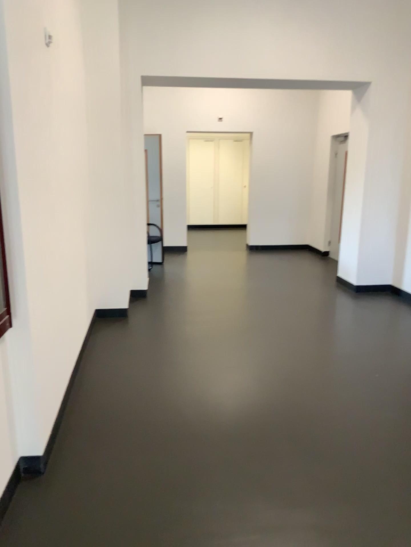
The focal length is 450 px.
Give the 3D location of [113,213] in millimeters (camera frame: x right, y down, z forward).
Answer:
(-894, -561, 4371)

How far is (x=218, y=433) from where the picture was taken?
2.58 metres

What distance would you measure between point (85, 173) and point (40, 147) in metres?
1.79

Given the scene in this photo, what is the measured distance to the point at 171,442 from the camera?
8.19ft

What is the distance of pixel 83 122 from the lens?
4.03 metres

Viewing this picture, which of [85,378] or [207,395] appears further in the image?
[85,378]

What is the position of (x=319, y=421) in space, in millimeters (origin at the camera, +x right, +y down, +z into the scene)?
(674, 894, 2721)

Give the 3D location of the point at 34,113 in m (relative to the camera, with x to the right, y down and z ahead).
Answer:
(-0.85, -0.78, 2.24)

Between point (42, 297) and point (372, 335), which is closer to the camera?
point (42, 297)

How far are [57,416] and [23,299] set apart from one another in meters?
0.94

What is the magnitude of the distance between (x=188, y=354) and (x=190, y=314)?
104 centimetres

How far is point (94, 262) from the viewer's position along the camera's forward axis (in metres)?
4.30

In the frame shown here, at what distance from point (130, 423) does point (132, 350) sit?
3.61 feet

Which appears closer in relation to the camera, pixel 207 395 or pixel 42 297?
pixel 42 297

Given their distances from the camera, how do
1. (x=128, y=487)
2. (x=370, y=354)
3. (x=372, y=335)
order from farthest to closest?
(x=372, y=335) > (x=370, y=354) > (x=128, y=487)

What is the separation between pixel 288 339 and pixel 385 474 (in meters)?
1.82

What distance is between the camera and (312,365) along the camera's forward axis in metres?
3.49

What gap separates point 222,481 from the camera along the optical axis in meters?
2.19

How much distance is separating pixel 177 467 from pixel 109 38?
3.56 metres

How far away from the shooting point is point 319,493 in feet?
6.96

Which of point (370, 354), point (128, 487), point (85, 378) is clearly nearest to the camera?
point (128, 487)

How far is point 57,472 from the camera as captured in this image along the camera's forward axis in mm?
2246

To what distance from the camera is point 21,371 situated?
6.95ft
